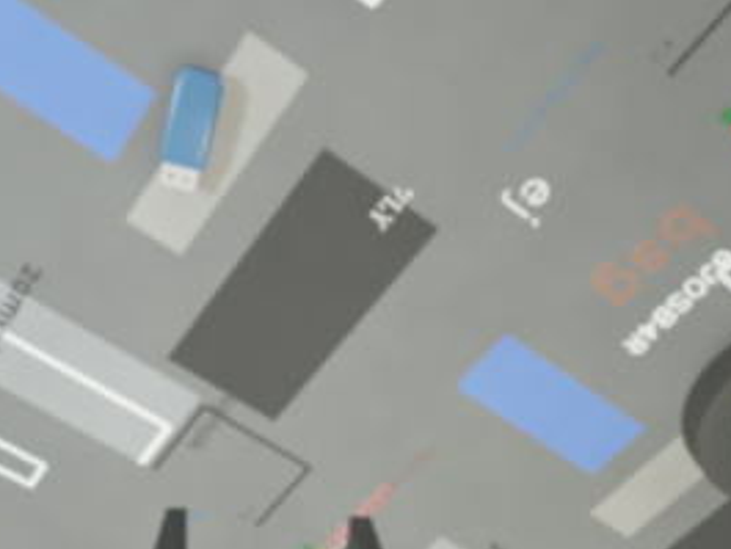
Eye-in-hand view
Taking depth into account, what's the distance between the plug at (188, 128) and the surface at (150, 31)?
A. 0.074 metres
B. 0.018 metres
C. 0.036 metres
C
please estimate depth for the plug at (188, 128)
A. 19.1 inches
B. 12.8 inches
B
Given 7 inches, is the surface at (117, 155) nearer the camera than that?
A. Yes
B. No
B
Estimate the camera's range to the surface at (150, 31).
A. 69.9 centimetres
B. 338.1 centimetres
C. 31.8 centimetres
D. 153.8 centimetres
C
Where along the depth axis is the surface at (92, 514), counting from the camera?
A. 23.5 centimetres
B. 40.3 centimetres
B
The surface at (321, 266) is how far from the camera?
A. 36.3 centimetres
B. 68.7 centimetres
A
